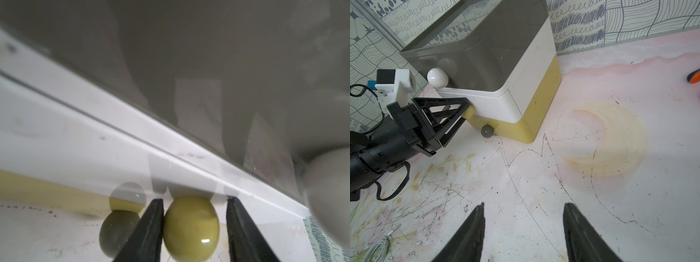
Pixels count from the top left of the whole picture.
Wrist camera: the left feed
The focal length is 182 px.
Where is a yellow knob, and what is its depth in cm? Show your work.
Position in the image: (191, 231)
Opposite edges: (163, 229), (219, 233)
Span in pixels = √((219 - 163)² + (233 - 229)²) = 56 px
Actual span ≈ 2.6 cm
Depth = focal length × actual span / span in pixels = 182 × 2.6 / 56 = 8.4 cm
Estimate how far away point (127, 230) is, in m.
0.120
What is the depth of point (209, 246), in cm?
8.2
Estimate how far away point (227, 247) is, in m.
0.251
